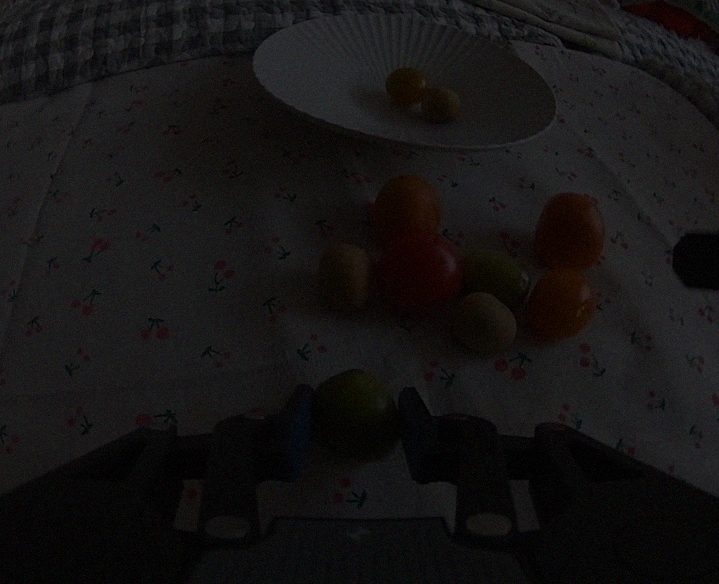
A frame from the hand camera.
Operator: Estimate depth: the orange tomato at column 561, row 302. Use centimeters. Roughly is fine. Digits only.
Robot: 19
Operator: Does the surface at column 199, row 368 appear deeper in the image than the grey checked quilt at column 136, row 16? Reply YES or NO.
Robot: NO.
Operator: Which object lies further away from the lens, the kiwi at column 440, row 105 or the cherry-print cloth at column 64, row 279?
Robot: kiwi
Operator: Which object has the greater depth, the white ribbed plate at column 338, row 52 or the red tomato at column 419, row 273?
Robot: white ribbed plate
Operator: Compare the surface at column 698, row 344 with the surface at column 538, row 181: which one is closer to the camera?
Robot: surface at column 698, row 344
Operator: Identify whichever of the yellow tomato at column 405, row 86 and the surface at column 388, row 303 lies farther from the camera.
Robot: yellow tomato at column 405, row 86
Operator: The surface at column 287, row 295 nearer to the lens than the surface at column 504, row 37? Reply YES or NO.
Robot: YES.
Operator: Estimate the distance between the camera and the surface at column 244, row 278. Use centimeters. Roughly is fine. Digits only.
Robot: 21
